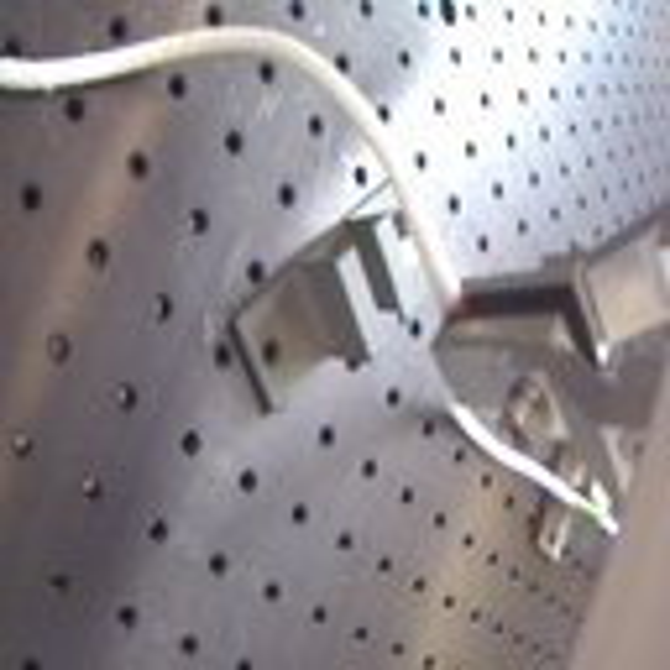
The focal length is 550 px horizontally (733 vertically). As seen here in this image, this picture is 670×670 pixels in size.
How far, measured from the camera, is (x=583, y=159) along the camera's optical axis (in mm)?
321

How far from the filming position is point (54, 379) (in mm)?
149

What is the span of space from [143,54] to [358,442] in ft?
0.441

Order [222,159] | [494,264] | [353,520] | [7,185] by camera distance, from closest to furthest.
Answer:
[7,185]
[222,159]
[353,520]
[494,264]

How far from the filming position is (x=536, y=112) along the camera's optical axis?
0.288m

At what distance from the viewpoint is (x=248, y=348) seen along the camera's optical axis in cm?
18.4

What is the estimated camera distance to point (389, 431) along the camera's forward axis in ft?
0.747

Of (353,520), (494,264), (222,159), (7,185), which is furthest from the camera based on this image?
(494,264)

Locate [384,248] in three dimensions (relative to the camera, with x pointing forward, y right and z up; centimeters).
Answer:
(18.6, 1.5, 2.3)

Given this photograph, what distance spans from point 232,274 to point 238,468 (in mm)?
50

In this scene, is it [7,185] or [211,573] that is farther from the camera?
[211,573]

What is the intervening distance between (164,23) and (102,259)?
0.062 meters

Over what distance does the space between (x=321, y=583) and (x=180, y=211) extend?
0.119 m

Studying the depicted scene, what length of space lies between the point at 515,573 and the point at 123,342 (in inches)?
9.19

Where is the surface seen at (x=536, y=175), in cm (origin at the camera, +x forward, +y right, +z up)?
(28.8, 10.9, 6.9)

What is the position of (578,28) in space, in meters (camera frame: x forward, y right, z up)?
(0.320, 0.158, 0.155)

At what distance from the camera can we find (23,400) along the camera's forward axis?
143 millimetres

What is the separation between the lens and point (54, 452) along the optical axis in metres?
0.149

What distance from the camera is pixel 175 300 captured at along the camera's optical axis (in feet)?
0.563

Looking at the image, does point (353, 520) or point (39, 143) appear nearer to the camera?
point (39, 143)

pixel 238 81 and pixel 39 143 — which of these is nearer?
pixel 39 143

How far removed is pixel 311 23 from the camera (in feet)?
0.649

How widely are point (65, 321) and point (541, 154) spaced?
0.252 m
